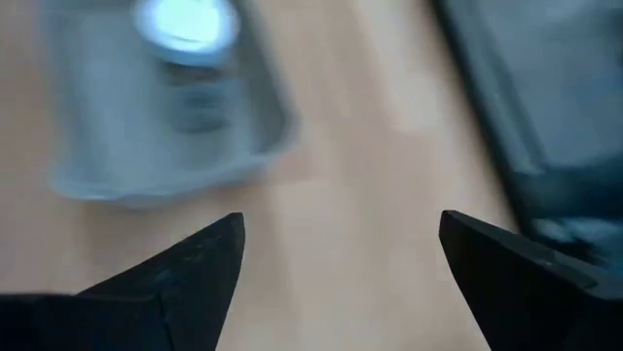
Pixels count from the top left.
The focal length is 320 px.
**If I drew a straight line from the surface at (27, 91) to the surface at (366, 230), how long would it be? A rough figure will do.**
29 cm.

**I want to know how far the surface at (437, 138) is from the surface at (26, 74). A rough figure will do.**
37 cm.

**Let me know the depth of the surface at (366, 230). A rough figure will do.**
29 cm.

